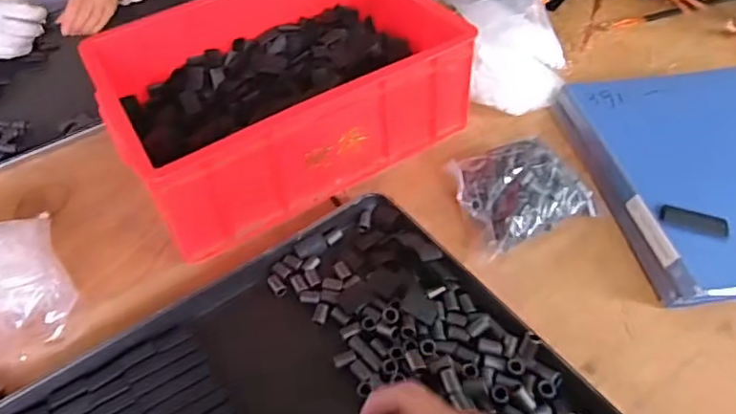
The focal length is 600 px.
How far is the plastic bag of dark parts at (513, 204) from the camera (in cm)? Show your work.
Opposite edges: (465, 213), (574, 169)
Actual size ~ 12.9 cm
Size in the image = sqrt((574 - 465)**2 + (213 - 169)**2) = 118 px
Depth = focal length * actual size / size in the image = 600 * 12.9 / 118 = 65.6 cm
